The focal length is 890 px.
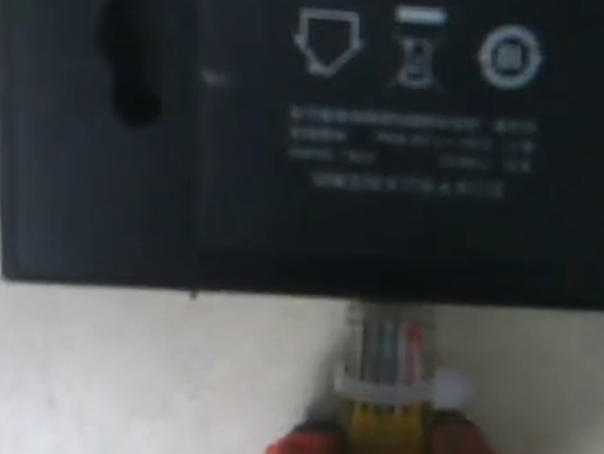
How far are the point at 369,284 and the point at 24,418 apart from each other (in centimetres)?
5.6

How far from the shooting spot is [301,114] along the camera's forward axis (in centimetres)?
8.8

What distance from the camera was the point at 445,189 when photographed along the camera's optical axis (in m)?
0.09

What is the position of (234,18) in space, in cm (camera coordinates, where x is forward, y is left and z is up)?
(8.6, 0.6, 2.0)

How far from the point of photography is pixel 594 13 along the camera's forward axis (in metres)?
0.09

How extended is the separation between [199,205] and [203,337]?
0.03 m

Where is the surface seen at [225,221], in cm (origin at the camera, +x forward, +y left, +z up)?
(9.1, 0.8, 0.1)

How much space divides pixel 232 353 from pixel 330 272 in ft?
0.11

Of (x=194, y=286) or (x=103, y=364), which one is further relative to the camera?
(x=103, y=364)

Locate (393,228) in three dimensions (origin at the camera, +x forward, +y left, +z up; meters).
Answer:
(0.090, -0.009, 0.000)

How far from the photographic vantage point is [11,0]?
0.09 meters

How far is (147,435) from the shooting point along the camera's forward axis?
4.82 inches

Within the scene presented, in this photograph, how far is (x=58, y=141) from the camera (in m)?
0.09

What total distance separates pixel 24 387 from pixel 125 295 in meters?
0.02

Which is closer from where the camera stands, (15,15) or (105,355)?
(15,15)

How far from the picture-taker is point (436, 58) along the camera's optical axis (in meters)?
0.09

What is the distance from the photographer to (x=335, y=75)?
0.09 metres

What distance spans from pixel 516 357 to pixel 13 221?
0.07m

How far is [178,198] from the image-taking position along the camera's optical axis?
0.296ft
